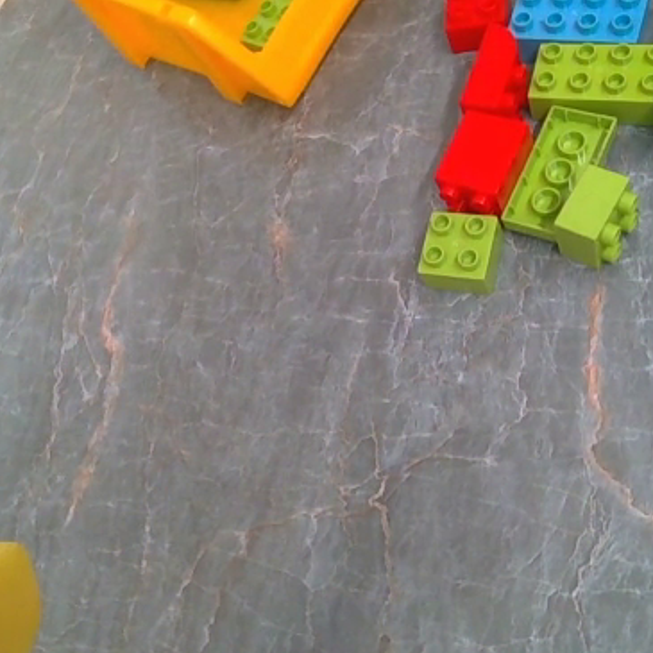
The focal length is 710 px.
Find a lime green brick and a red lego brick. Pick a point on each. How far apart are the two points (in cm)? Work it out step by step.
Lime green brick: pixel (619, 81), depth ≈ 32.2 cm
Red lego brick: pixel (476, 0), depth ≈ 36.3 cm
Gap in the image plane ≈ 8.2 cm
Depth gap = 36.3 − 32.2 = 4.1 cm
Straight-line distance = √(gap in the image plane² + depth gap²) = √(8.2² + 4.1²) = 9.2 cm
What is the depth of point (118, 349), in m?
0.388
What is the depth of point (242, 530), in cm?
32.6
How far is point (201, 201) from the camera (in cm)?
40.6
